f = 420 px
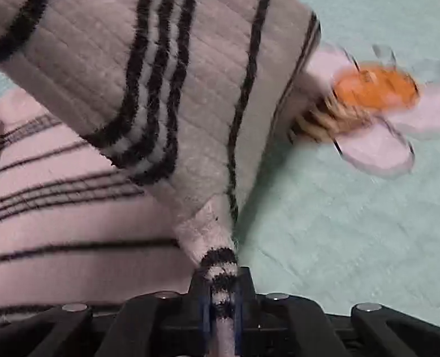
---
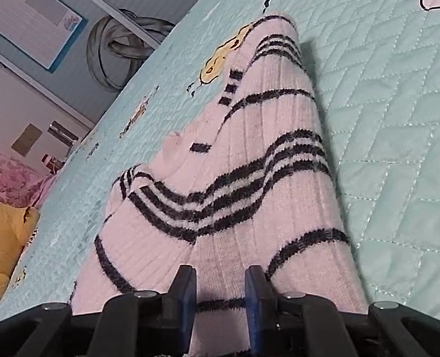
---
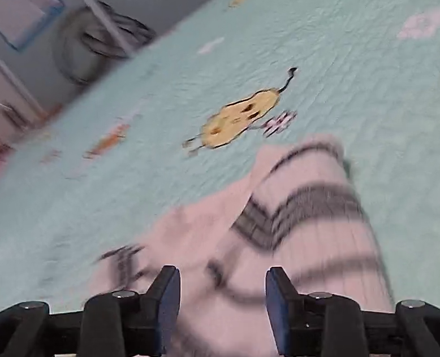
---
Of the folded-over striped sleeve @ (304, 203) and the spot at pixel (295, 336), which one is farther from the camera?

The folded-over striped sleeve @ (304, 203)

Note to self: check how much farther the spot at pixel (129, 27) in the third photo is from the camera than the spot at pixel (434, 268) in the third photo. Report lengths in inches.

Roughly 73 inches

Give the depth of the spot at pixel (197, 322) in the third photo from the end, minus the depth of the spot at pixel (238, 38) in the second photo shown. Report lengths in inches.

-14 inches

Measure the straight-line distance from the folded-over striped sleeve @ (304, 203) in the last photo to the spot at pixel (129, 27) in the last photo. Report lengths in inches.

Roughly 81 inches

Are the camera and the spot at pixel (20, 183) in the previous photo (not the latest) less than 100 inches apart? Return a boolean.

True

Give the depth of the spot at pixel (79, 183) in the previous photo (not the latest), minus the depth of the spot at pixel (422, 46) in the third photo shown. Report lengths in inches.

22 inches

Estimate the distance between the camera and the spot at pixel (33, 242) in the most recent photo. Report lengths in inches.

Roughly 22 inches

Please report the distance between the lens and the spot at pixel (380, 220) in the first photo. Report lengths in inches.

Roughly 6 inches

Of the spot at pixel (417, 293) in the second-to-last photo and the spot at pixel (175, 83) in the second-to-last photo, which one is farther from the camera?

The spot at pixel (175, 83) in the second-to-last photo

